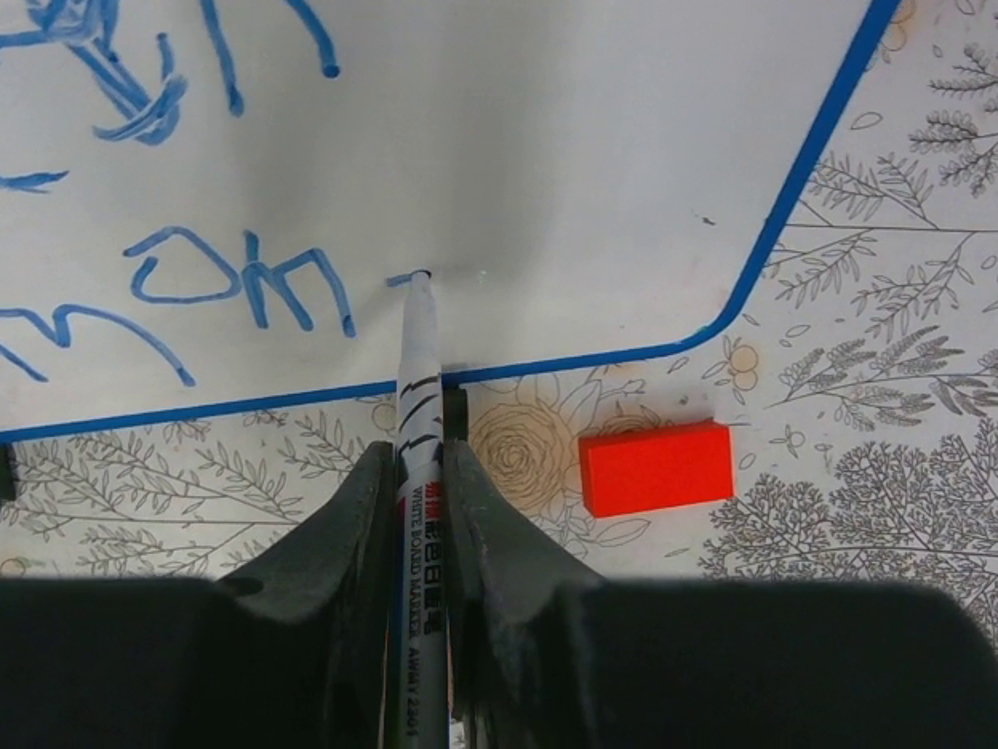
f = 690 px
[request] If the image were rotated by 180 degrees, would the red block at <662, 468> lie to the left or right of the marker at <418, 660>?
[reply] Left
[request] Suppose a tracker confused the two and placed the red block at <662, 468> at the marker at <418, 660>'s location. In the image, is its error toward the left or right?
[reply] Left
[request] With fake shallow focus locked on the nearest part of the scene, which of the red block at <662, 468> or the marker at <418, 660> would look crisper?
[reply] The marker
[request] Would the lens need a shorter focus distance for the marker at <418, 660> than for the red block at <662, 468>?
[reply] Yes
